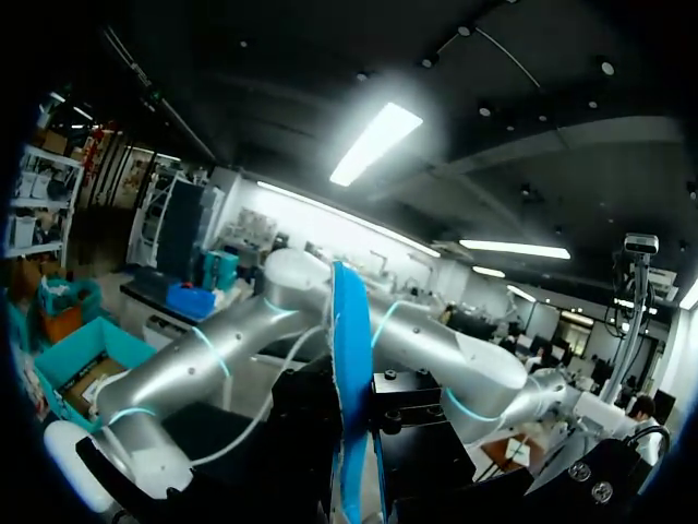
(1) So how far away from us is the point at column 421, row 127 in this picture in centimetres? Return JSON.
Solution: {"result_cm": 257}
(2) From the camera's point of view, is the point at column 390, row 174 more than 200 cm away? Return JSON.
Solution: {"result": true}
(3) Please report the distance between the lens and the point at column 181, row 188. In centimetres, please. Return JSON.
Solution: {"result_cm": 128}
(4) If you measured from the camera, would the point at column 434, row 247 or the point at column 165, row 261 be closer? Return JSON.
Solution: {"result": "point at column 165, row 261"}
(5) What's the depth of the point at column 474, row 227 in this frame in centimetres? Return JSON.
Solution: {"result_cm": 558}
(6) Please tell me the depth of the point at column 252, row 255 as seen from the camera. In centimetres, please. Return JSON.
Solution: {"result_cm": 616}
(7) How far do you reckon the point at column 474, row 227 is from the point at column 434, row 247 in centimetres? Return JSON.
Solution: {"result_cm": 148}
